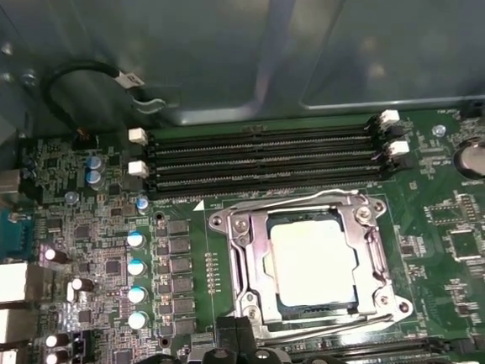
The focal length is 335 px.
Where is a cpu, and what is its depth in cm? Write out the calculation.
Position in the image: (314, 259)
Opposite edges: (265, 267), (355, 259)
Apparent span = sqrt((355 - 265)^2 + (267 - 259)^2) = 90 px
Real span: about 4.9 cm
Depth = focal length * real span / apparent span = 335 * 4.9 / 90 = 18.2 cm
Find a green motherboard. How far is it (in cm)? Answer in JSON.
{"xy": [98, 239], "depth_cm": 18.4}
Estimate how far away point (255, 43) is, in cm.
15.3
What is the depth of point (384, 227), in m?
0.189
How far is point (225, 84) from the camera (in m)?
0.179
